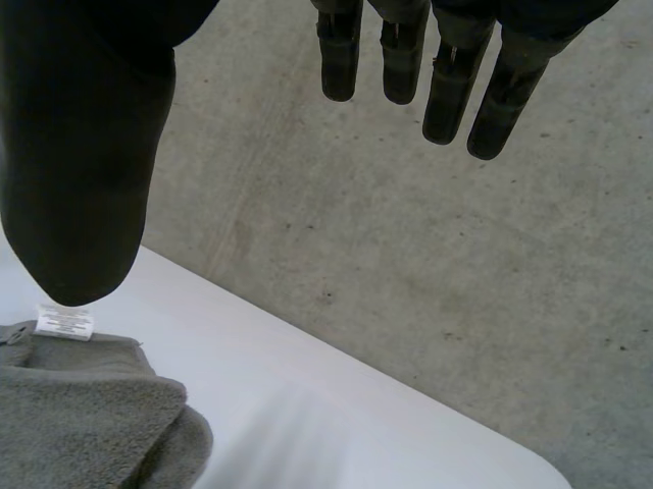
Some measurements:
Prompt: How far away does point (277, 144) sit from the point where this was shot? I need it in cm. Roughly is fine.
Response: 67 centimetres

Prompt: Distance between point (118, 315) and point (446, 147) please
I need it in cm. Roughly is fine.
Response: 52 centimetres

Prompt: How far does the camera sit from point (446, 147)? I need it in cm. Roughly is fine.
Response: 62 centimetres

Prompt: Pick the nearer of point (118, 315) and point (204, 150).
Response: point (118, 315)

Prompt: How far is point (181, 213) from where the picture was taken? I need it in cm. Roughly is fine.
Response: 72 centimetres

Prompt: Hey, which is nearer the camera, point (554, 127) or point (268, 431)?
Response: point (268, 431)

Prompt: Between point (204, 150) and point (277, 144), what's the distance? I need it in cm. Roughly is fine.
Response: 13 centimetres

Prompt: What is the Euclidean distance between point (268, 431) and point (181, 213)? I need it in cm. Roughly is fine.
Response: 43 centimetres

